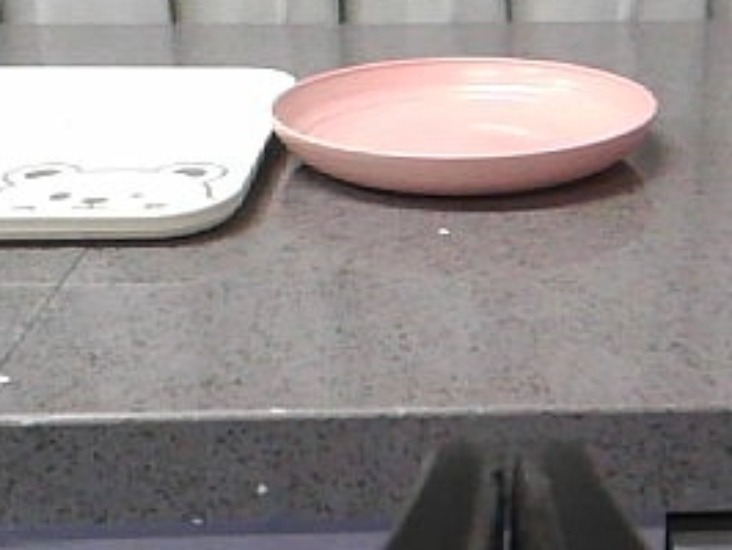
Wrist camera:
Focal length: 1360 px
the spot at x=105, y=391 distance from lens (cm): 47
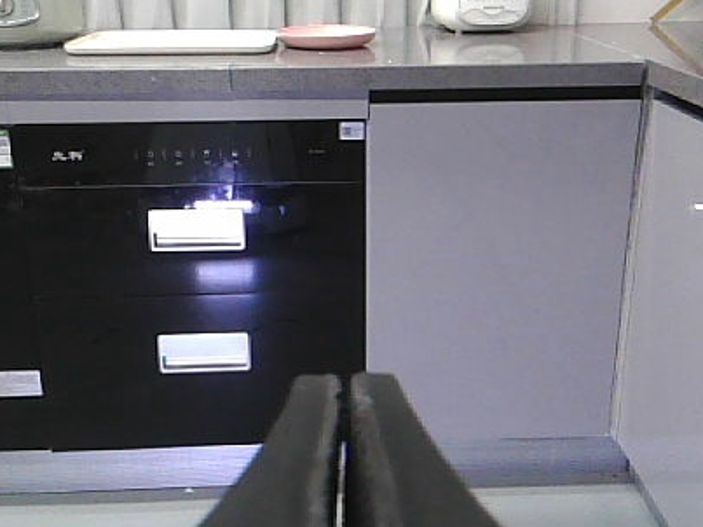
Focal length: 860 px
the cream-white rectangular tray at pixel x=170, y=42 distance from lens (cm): 165
